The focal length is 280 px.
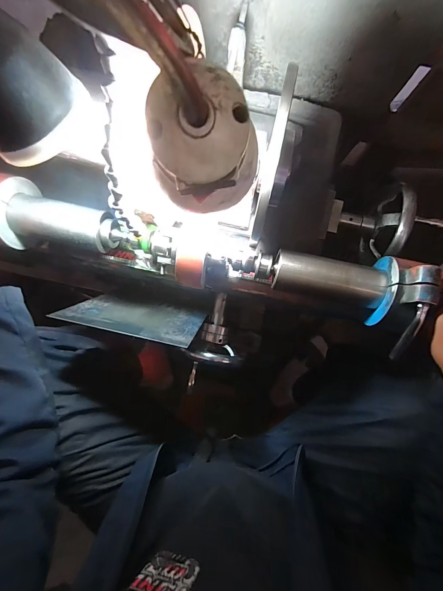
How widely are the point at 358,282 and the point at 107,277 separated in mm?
420

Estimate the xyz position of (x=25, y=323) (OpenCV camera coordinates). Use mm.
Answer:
(-249, 38, 368)

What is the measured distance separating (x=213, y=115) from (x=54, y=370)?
40.7 centimetres

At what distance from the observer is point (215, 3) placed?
43.9 centimetres

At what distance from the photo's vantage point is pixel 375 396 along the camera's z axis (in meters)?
0.435

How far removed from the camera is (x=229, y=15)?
1.465 ft

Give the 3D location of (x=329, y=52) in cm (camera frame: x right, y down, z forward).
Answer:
(17.2, -37.9, 47.1)

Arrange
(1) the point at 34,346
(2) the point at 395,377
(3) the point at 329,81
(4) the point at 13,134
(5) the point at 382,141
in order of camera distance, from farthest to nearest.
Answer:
(5) the point at 382,141 → (3) the point at 329,81 → (2) the point at 395,377 → (1) the point at 34,346 → (4) the point at 13,134

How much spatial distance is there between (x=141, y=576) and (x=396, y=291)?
340 mm

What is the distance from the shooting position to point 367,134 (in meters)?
0.620

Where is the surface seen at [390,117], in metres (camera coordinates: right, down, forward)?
(0.338, -0.350, 0.582)

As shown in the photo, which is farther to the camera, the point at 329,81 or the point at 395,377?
the point at 329,81

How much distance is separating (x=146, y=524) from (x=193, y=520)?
0.049 meters

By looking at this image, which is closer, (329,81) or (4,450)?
(4,450)

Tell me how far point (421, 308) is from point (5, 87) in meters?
0.372

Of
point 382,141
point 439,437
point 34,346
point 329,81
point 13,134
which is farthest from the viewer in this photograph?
point 382,141

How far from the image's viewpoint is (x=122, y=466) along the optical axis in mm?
414

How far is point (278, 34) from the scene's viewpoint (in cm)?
46.4

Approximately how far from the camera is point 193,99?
0.075 metres

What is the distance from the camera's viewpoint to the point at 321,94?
553 mm

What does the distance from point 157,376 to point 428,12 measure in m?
0.837

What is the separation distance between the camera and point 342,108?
56.4 centimetres

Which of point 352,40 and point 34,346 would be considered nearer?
point 34,346
